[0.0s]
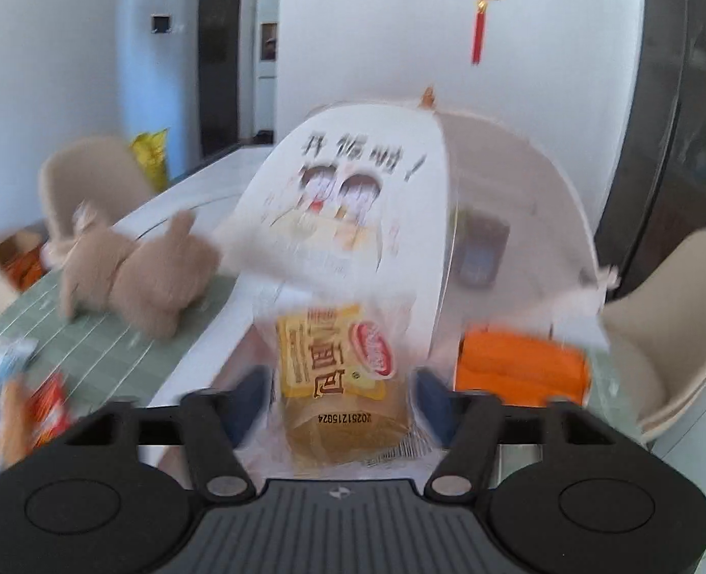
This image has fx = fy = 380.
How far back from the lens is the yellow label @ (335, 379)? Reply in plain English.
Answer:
I'd say 12.3 cm.
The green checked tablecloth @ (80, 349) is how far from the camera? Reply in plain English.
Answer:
Estimated at 37.3 cm.
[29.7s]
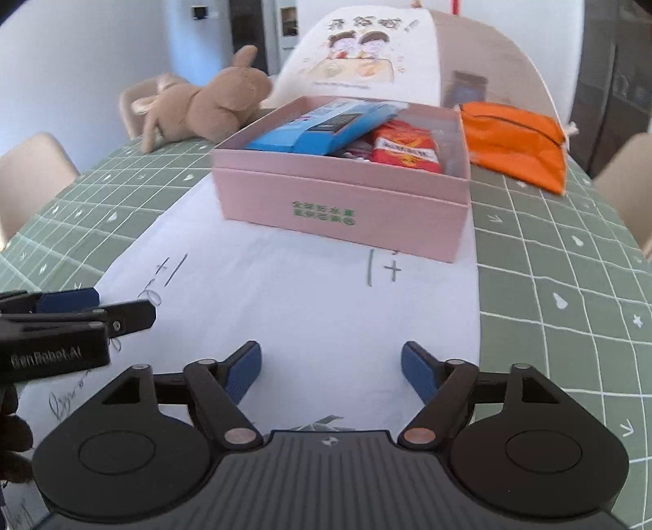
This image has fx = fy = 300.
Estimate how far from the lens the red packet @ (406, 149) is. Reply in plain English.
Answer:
I'd say 23.5 cm.
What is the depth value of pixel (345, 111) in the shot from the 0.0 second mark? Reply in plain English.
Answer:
The depth is 52.3 cm.
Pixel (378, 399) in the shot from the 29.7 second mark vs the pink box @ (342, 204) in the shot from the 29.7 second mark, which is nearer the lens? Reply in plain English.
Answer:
Should be pixel (378, 399) in the shot from the 29.7 second mark.
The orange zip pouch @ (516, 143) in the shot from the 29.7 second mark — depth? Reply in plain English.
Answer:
That's 28.8 cm.
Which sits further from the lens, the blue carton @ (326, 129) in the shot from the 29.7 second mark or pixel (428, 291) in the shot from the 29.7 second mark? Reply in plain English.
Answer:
The blue carton @ (326, 129) in the shot from the 29.7 second mark is more distant.
